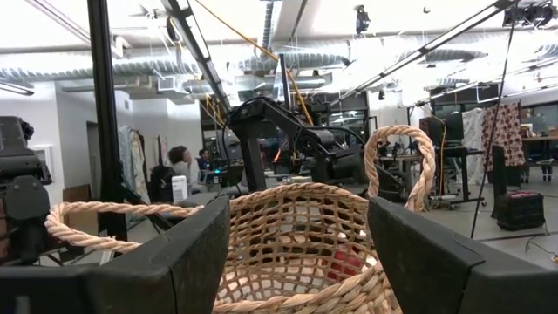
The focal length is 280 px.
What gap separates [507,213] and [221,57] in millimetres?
4534

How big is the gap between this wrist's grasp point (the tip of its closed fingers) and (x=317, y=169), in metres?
0.492

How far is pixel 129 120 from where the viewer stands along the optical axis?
211.15 inches

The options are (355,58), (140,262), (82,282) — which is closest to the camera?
(82,282)

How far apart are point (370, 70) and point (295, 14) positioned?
1.825 m

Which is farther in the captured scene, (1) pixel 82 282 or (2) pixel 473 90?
(2) pixel 473 90

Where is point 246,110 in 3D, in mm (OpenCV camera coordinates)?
(-83, -129, 748)

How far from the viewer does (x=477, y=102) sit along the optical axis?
5.256m

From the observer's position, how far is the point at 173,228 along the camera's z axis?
0.078m

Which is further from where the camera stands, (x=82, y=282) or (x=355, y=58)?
(x=355, y=58)

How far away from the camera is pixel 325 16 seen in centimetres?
402.2

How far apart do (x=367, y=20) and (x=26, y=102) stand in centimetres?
576.6

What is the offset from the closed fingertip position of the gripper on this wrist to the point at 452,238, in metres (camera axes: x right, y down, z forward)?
(0.033, 0.001, -0.039)

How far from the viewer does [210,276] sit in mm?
82

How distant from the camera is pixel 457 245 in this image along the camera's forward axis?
0.066 metres

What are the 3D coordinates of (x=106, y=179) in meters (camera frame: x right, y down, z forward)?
(-0.422, 0.049, 0.694)

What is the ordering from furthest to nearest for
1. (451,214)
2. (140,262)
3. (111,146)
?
(451,214) > (111,146) > (140,262)

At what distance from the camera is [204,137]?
211.93 inches

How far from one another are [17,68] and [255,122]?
5435mm

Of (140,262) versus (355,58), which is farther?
(355,58)

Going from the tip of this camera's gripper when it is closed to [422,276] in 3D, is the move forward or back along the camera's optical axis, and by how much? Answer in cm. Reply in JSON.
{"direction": "back", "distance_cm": 3.6}

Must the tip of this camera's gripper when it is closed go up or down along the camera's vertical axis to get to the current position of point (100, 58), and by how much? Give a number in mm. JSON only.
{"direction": "up", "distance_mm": 265}

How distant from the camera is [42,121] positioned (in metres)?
4.845

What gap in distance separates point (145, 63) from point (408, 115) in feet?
15.599

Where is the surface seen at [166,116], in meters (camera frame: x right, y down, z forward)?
(-2.134, -0.821, 5.390)

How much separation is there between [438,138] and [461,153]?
1.274 feet

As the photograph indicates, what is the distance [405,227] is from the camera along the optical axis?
0.080 meters
